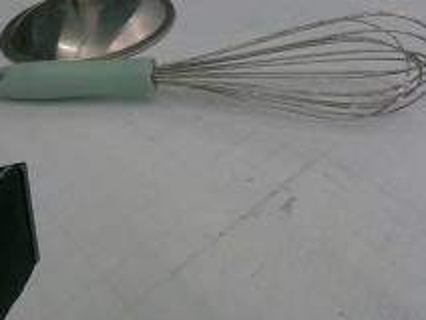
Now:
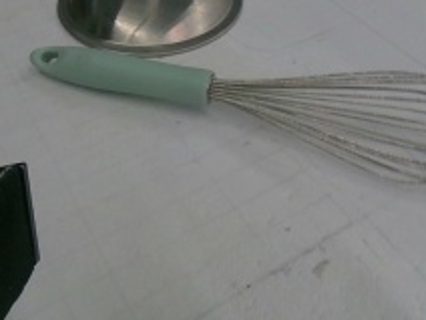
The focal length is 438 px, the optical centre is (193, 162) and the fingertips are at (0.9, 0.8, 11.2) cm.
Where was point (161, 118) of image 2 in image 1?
[112, 112]
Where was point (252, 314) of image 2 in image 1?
[229, 257]
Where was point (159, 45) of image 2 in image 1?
[102, 55]
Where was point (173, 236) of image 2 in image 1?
[139, 206]
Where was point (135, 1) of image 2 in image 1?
[74, 22]
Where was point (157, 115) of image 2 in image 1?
[109, 111]
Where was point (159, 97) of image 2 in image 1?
[108, 92]
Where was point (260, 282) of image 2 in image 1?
[232, 229]
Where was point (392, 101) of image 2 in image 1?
[325, 54]
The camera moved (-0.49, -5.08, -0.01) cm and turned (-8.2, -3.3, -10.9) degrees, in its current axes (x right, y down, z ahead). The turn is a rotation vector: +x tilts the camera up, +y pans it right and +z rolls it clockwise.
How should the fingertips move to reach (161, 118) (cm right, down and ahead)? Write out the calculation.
In image 1: (112, 112)
Lens distortion: small
Without the rotation = (112, 112) rotated by (8.2, 3.3, 10.9) degrees = (153, 36)
Disparity in y = 36 - 118 = -82 px
Pixels from centre = 36 - 162 = -126 px
Depth = (focal length · move down - pixels from centre · move ahead) / disparity = (438 · (-5.08) - (-126) · (-0.01)) / (-82) = (-2225.04 - 1.26) / (-82) = -2226.3 / (-82) = 27.2 cm
Right of the camera = (x - centre x) · depth / focal length = (161 - 193) · 27.2 / 438 = -2.0 cm
Down from the camera = (y - centre y) · depth / focal length = (118 - 162) · 27.2 / 438 = -2.7 cm
From the fingertips = (right, down, depth) - fingertips = (-2.0, -2.7, 27.2) - (0.9, 0.8, 11.2) = (-2.9, -3.5, 16.0) cm
Would the fingertips close on that exact spot? no
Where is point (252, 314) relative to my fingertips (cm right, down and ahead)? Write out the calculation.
In image 1: (229, 257)
Lens distortion: small
Without the rotation = (229, 257) rotated by (8.2, 3.3, 10.9) degrees = (241, 201)
Disparity in y = 201 - 314 = -113 px
Pixels from centre = 201 - 162 = 39 px
Depth = (focal length · move down - pixels from centre · move ahead) / disparity = (438 · (-5.08) - 39 · (-0.01)) / (-113) = (-2225.04 - (-0.39)) / (-113) = -2224.65 / (-113) = 19.7 cm
Right of the camera = (x - centre x) · depth / focal length = (252 - 193) · 19.7 / 438 = 2.7 cm
Down from the camera = (y - centre y) · depth / focal length = (314 - 162) · 19.7 / 438 = 6.8 cm
From the fingertips = (right, down, depth) - fingertips = (2.7, 6.8, 19.7) - (0.9, 0.8, 11.2) = (1.8, 6.0, 8.5) cm
Would the fingertips close on that exact spot? no
